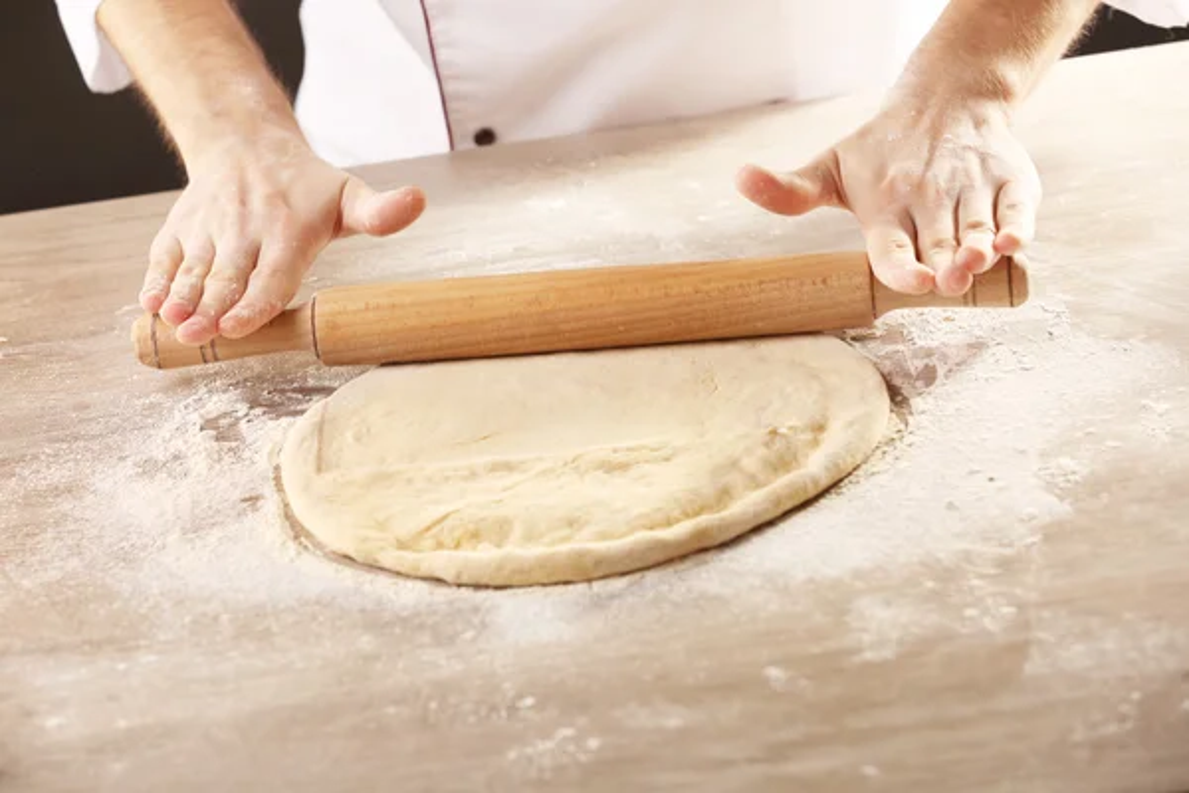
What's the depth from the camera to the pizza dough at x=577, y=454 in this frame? 91.5 cm.
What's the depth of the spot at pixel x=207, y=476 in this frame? 95.2 cm.
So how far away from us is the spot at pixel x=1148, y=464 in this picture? 88.4 cm.
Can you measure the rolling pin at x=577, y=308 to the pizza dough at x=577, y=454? 9.4 cm.
